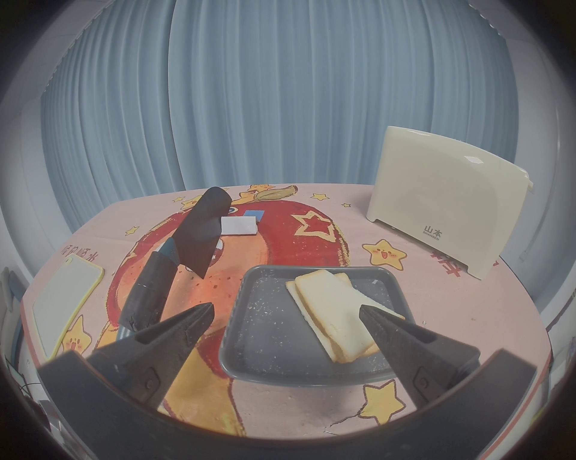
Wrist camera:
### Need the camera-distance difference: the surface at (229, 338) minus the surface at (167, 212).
approximately -0.219 m

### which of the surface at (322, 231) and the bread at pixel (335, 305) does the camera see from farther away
the surface at (322, 231)

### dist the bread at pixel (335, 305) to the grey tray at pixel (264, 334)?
approximately 0.061 m

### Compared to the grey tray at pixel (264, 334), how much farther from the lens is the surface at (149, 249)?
approximately 0.097 m

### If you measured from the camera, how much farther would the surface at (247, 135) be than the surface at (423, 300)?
approximately 0.643 m

